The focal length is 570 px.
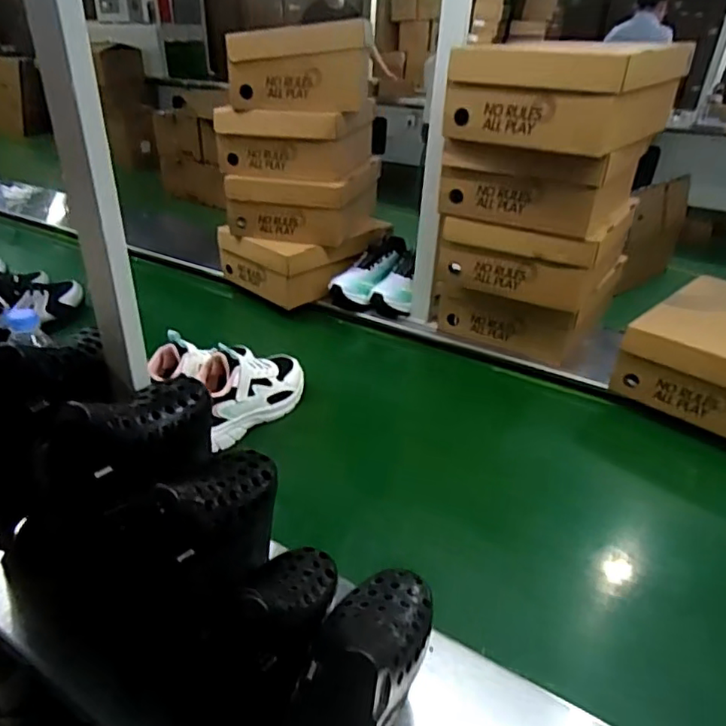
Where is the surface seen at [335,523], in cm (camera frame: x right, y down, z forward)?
(-3.4, 19.9, 69.3)

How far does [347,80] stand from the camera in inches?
40.77

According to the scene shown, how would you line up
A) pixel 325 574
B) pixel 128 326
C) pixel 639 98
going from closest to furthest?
pixel 325 574 < pixel 128 326 < pixel 639 98

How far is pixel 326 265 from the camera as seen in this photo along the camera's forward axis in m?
1.170

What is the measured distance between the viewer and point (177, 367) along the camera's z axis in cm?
82.2

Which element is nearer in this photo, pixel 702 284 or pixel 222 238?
pixel 702 284

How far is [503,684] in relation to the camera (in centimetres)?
48.9

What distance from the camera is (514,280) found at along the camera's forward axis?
36.54 inches

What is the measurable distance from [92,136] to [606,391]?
80.0 cm

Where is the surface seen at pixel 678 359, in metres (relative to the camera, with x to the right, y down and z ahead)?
(0.451, -0.004, 0.840)

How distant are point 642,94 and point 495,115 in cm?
18.0

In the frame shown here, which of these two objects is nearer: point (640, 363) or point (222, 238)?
point (640, 363)

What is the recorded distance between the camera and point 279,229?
115.3 centimetres

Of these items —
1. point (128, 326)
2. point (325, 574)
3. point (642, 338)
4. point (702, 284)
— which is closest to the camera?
point (325, 574)

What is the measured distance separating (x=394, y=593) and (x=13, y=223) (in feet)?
6.131

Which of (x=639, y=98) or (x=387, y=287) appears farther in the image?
(x=387, y=287)

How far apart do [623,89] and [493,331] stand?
42.6cm

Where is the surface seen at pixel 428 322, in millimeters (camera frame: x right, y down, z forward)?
(126, -77, 1125)

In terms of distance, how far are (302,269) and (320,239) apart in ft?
0.223

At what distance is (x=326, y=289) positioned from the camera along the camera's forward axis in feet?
3.920

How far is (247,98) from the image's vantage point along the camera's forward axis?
1054 mm

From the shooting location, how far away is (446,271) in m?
0.998

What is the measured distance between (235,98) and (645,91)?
2.196 ft
